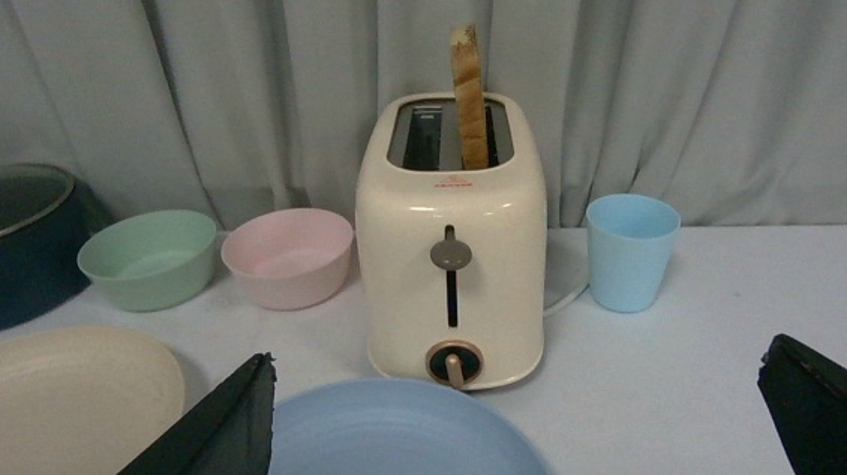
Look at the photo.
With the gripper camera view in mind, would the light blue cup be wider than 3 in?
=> no
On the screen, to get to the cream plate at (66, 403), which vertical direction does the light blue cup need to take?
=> down
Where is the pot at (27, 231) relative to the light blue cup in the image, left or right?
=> left
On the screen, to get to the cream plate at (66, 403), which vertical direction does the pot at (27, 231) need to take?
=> down
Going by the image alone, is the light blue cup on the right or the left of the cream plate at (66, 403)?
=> right
